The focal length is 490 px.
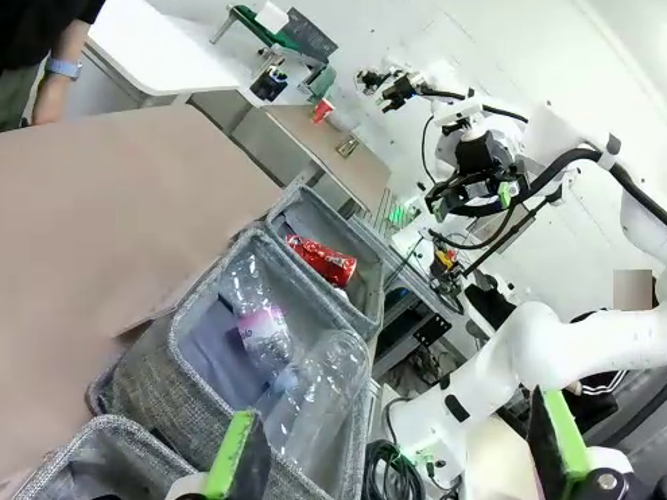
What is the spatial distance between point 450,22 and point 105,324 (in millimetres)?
3019

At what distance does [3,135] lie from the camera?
0.48 metres

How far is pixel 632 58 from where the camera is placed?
2.62 metres

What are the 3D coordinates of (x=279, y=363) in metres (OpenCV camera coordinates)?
(-0.064, 0.136, 0.574)

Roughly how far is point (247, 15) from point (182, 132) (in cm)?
111.8

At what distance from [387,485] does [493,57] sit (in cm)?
278.9

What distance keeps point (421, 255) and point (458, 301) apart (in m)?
0.25

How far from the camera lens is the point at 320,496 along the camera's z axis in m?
0.34

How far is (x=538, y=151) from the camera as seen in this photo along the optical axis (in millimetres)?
693

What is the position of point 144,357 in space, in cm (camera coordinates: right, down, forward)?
(-13.9, 7.8, 33.5)

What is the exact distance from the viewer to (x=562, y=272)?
10.294ft

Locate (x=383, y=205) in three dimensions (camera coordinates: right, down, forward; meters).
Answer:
(0.231, -0.207, 2.252)

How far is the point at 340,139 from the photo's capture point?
2260mm

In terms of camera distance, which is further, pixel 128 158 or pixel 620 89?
pixel 620 89

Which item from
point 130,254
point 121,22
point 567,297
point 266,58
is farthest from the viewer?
point 567,297

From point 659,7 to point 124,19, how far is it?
126.43 inches

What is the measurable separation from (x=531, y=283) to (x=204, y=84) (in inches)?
107.48

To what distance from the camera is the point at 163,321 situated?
0.35 metres

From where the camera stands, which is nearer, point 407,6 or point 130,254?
point 130,254

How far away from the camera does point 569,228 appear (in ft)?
10.01

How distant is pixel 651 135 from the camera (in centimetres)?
273.6

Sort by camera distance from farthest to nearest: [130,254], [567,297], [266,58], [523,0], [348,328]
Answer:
1. [567,297]
2. [523,0]
3. [266,58]
4. [348,328]
5. [130,254]

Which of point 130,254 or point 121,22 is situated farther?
point 121,22
